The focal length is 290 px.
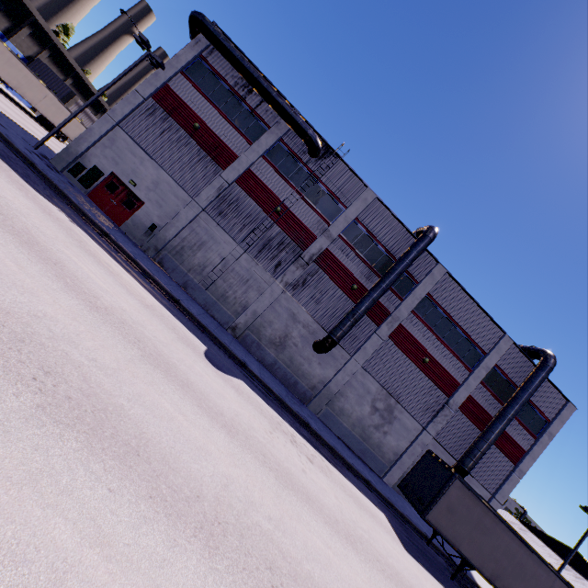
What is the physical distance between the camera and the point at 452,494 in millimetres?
14797

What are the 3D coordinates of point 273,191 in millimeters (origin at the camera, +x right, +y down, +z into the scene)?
(-1506, -7464, 21422)

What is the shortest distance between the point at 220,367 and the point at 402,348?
15.0 m

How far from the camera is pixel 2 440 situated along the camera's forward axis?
11.0ft

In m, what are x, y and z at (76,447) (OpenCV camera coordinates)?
(-2.97, 2.10, 4.02)

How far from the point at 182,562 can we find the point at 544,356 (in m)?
28.0

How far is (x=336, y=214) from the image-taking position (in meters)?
22.2

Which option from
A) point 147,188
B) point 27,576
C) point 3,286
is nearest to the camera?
point 27,576

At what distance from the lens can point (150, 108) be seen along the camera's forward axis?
20.4m

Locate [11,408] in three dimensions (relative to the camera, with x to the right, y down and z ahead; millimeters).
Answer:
(-3590, 1454, 3736)

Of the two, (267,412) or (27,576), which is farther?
(267,412)

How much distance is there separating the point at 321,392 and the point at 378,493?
6.81 meters

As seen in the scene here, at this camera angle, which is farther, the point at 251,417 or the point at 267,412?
the point at 267,412

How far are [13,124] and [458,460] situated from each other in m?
39.0

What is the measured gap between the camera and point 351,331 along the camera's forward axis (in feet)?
72.1

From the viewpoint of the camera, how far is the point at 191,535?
4355 mm

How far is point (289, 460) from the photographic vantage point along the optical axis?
10.2 metres

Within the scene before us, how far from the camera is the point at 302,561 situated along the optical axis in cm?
602

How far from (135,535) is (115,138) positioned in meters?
23.6

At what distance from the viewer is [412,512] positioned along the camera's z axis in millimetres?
20344

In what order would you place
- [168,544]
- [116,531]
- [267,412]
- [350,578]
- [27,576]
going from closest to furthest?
[27,576] < [116,531] < [168,544] < [350,578] < [267,412]

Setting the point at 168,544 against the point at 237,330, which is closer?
the point at 168,544

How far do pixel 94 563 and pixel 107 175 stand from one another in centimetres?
2269
